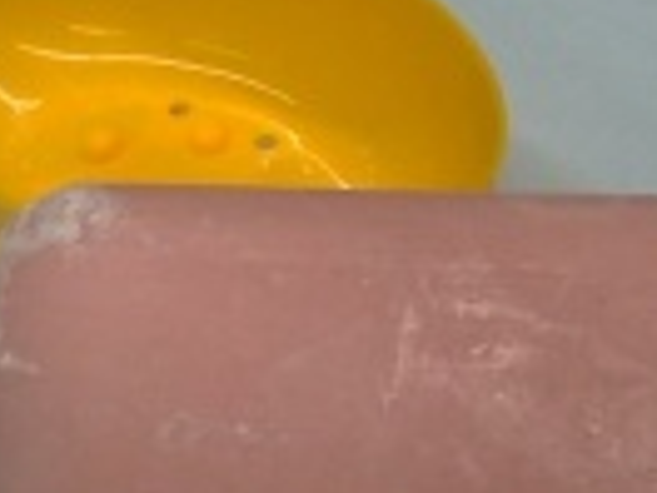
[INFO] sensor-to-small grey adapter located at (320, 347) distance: Not in this picture
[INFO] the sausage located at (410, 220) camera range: No sausage in this image
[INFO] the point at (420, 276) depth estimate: 82 mm
